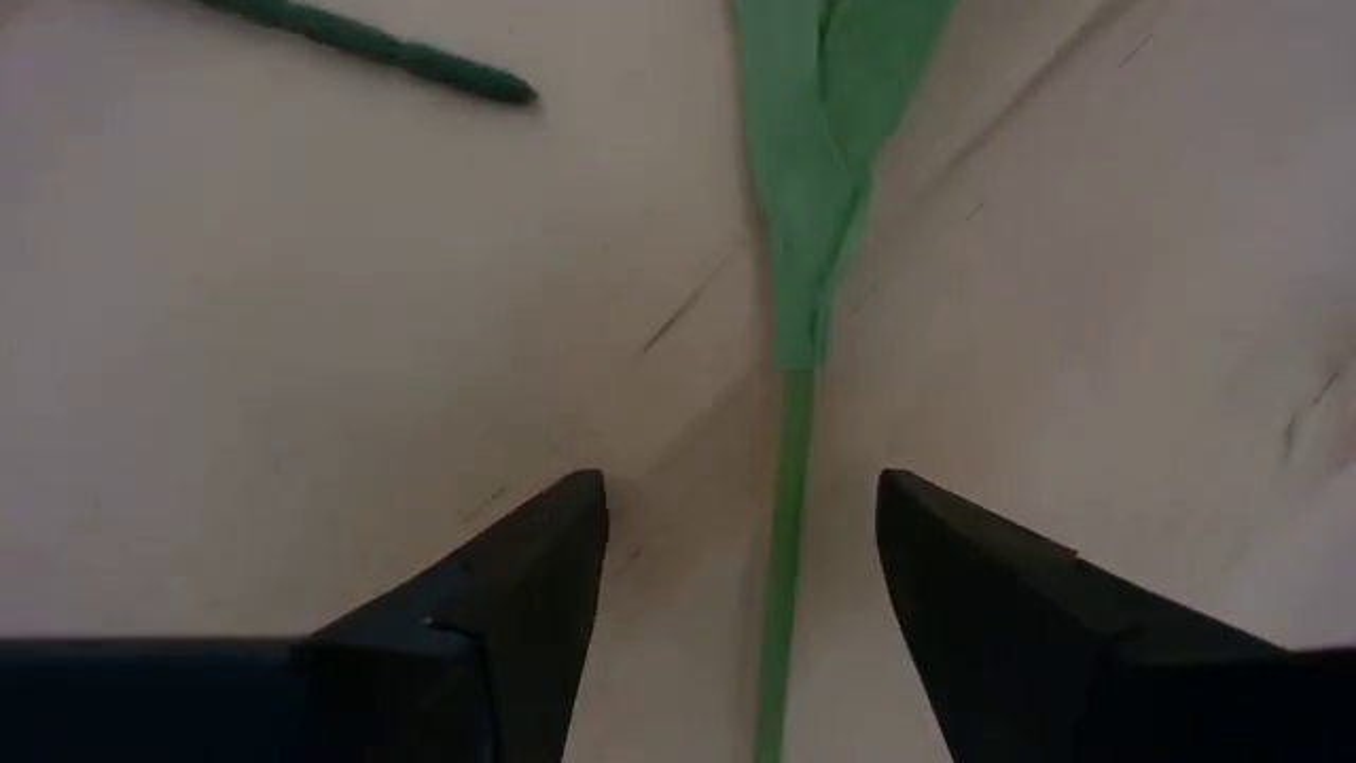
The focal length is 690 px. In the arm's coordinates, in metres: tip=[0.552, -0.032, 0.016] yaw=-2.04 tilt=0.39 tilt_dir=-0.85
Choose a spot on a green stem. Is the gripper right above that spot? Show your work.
Green stem: at (789, 509)
Where the gripper would land: (742, 504)
Error right in the picture ≈ 0.007 m
Error up in the picture ≈ -0.001 m
Picture right, in the arm's axes = (cos(yaw), sin(yaw)) = (cos(-2.04), sin(-2.04)) = (-0.452, -0.892)
Picture up, in the arm's axes = (-sin(yaw), cos(yaw)) = (0.892, -0.452)
Move = error right · picture right + error up · picture up = 0.007 · (-0.452, -0.892) + (-0.001) · (0.892, -0.452) = (-0.004, -0.006) m
Goal = tip + move = (0.552, -0.032) + (-0.004, -0.006) = (0.548, -0.038) m
Length of the move = √((-0.004)² + (-0.006)²) = 0.007 m
Lined up (within 0.02 m)? 0.007 < 0.02, so yes
